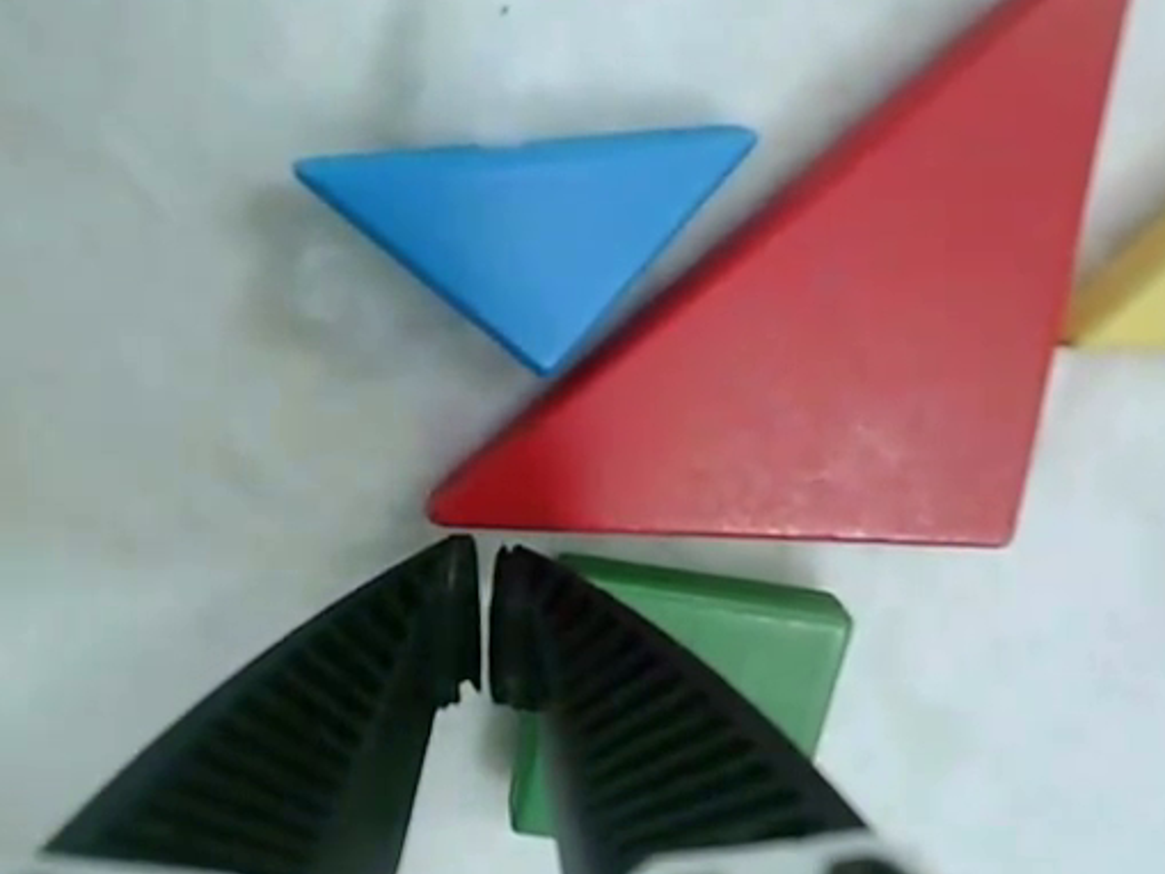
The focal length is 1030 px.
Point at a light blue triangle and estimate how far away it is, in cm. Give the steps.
Pixel: (532, 234)
Endpoints: (524, 145), (542, 371)
Size in the image = √((542 - 524)² + (371 - 145)²) = 227 px
Real size ≈ 2.4 cm
Depth = focal length × real size / size in the image = 1030 × 2.4 / 227 = 10.9 cm
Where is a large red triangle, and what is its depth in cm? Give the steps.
Pixel: (836, 378)
Endpoints: (771, 200), (1022, 491)
Size in the image = √((1022 - 771)² + (491 - 200)²) = 384 px
Real size ≈ 4.6 cm
Depth = focal length × real size / size in the image = 1030 × 4.6 / 384 = 12.3 cm
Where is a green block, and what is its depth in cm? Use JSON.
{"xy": [774, 639], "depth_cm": 12.8}
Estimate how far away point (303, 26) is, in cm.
10.9
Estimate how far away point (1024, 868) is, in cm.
15.0
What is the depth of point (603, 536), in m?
0.13
